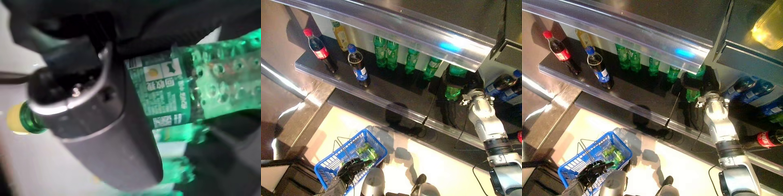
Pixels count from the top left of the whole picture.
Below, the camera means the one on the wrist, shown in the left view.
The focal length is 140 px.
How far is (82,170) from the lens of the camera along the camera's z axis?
26.0 centimetres
